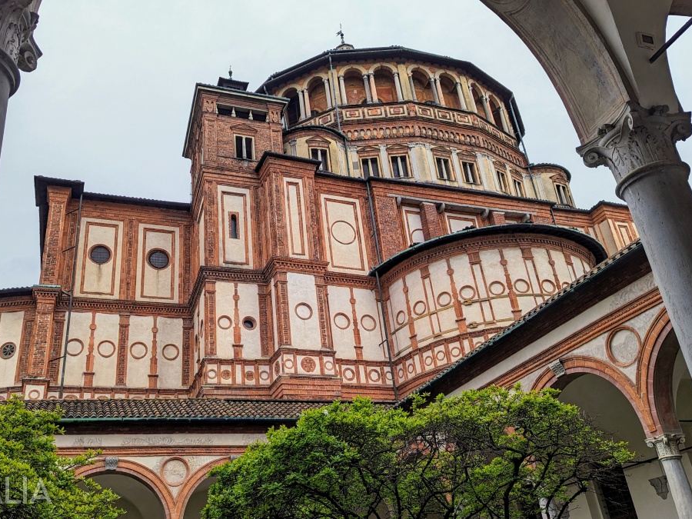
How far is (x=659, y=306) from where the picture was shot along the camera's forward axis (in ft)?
43.0

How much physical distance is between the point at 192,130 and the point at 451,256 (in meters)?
13.2

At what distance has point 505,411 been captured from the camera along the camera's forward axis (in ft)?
36.0

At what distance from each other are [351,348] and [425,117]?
15.9 metres

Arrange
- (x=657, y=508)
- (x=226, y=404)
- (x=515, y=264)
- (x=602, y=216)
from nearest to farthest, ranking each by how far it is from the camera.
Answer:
(x=657, y=508) < (x=226, y=404) < (x=515, y=264) < (x=602, y=216)

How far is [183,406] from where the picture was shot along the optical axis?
18.5 meters

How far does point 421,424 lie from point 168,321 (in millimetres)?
17911

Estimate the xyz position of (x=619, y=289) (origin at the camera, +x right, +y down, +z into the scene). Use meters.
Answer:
(5.47, 0.60, 14.09)

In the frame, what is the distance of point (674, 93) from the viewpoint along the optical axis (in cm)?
673

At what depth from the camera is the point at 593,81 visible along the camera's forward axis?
22.3 ft

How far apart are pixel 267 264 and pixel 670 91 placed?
782 inches

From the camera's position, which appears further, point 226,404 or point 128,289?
point 128,289

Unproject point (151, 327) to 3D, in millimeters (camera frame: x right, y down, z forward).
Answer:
(-7594, 2668, 26371)

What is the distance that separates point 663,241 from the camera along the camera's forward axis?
569cm

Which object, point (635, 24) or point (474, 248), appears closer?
point (635, 24)

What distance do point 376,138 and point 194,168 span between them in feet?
32.9

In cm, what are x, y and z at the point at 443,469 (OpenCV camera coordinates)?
(151, 327, 1080)

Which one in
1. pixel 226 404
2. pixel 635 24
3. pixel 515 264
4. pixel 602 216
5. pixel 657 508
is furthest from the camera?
pixel 602 216

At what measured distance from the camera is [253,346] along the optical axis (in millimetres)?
24230

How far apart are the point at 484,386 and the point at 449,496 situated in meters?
3.56

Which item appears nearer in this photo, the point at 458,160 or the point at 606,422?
the point at 606,422

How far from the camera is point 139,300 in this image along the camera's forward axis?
87.8 ft

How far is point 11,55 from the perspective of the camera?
4192 mm
